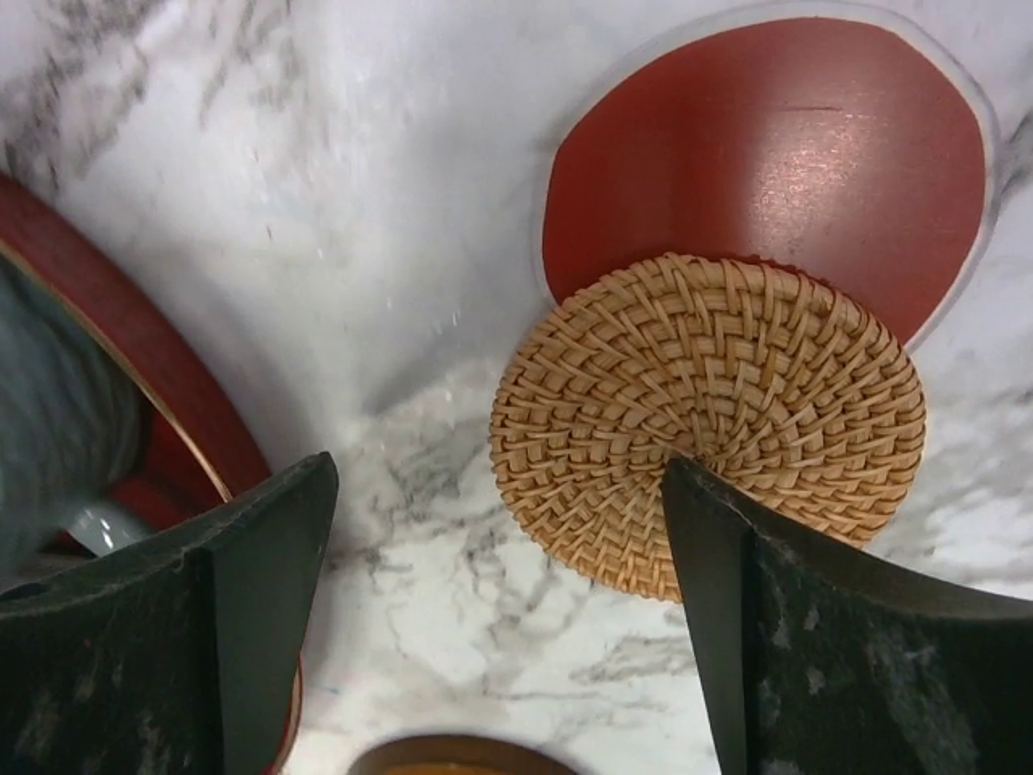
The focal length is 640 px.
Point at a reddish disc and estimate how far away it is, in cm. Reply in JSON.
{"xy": [767, 146], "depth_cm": 11.9}
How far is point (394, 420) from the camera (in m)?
0.163
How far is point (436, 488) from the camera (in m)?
0.172
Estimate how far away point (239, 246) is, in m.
0.144
